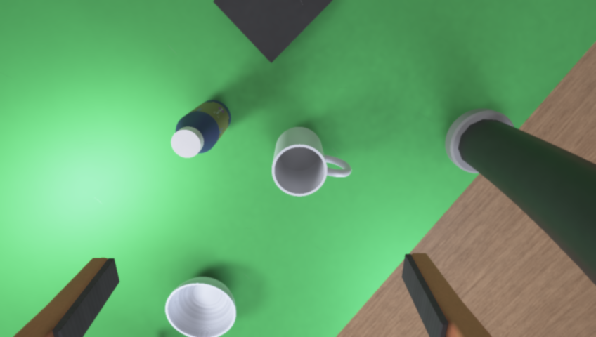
Prompt: How far is the bottle located at (x=201, y=128) to the bowl located at (x=201, y=307)? Reply in plain English.
Response: About 14.1 inches.

Prompt: I need to know: is the bottle located at (x=201, y=128) nearer the camera than the mug located at (x=303, y=163) is?
Response: yes

Prompt: Let me know the depth of the bowl located at (x=201, y=307). Reply in plain English.
Response: 23.3 inches from the camera.

Prompt: Determine whether the spot at pixel (x=538, y=37) or the spot at pixel (x=156, y=248) is closer to the camera. Reply in plain English.
Response: The spot at pixel (x=538, y=37) is nearer the lens.

